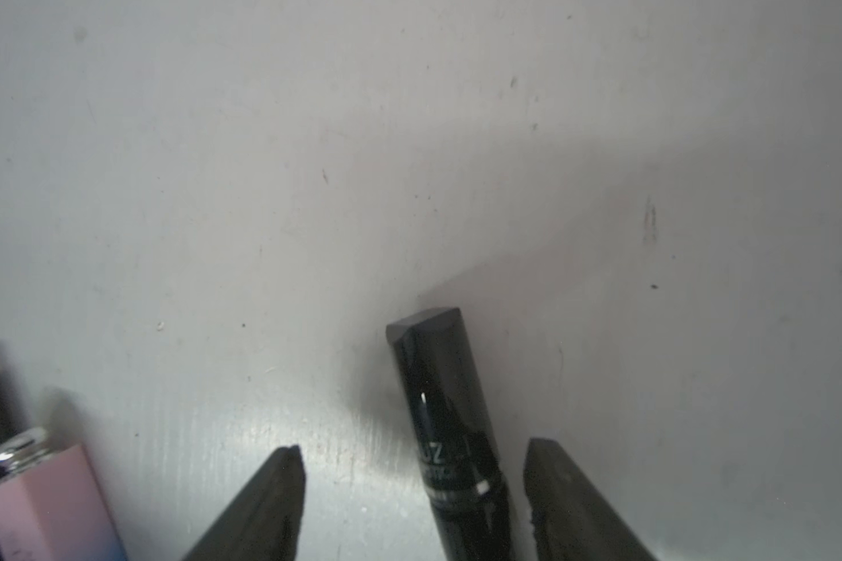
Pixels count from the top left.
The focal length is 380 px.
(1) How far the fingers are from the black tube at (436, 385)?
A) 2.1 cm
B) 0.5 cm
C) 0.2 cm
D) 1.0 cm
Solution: A
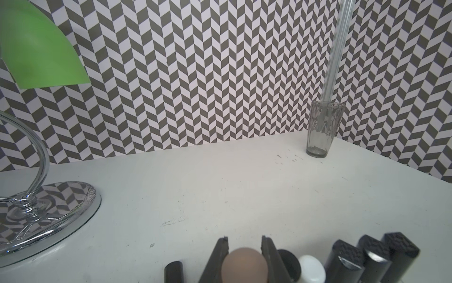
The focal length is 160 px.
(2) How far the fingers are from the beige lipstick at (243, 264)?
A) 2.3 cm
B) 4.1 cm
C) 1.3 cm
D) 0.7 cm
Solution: A
